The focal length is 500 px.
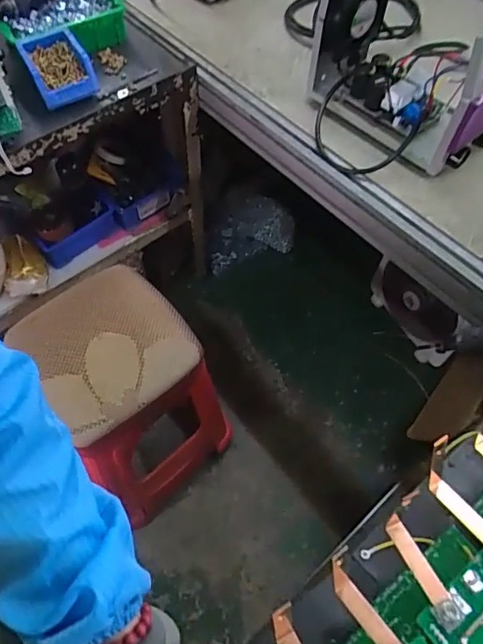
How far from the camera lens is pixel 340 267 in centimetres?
155.4

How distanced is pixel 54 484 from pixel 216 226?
1333 millimetres

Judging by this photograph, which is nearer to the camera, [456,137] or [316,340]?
[456,137]

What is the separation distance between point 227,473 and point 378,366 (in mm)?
504

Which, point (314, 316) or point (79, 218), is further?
point (314, 316)

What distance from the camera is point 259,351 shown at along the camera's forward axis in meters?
1.446

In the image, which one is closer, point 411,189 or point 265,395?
point 411,189

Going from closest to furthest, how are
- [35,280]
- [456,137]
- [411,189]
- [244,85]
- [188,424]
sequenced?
[456,137]
[411,189]
[244,85]
[35,280]
[188,424]

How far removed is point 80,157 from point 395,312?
0.998m

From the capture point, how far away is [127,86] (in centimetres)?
93.3

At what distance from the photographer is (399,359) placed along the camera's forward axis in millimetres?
1421

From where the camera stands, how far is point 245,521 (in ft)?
3.956

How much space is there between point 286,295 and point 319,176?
0.812 meters

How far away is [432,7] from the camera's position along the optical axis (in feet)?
3.589

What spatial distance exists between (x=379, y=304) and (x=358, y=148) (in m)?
0.782

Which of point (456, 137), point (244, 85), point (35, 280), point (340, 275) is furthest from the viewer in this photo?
point (340, 275)

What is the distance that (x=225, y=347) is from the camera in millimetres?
1449

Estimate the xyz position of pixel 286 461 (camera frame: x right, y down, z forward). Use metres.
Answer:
(0.117, 0.369, 1.380)

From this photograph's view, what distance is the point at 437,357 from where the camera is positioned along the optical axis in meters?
1.392

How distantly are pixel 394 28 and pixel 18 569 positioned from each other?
1076mm

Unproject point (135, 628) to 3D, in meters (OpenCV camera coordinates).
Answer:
(-0.069, 0.196, 0.334)

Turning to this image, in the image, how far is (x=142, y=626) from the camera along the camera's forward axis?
0.337 meters

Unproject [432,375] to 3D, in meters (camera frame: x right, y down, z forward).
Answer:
(0.508, 0.137, 1.387)
